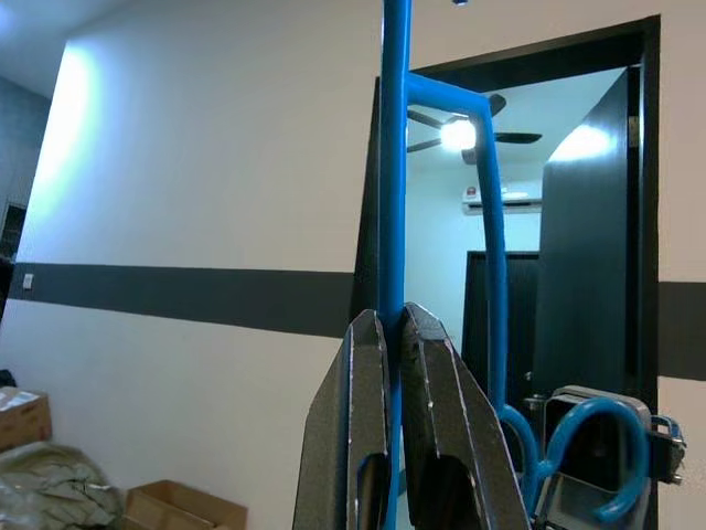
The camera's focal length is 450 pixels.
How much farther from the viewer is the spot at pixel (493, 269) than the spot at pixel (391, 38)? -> About 4.7 centimetres
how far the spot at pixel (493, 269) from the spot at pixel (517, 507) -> About 8.8 centimetres
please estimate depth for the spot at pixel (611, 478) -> About 19.9 centimetres
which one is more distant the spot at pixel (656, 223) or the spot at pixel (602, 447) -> The spot at pixel (656, 223)
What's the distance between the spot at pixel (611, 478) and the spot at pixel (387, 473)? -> About 18.5 centimetres
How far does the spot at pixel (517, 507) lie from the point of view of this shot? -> About 6.1 centimetres
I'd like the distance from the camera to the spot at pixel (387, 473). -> About 6.6 centimetres
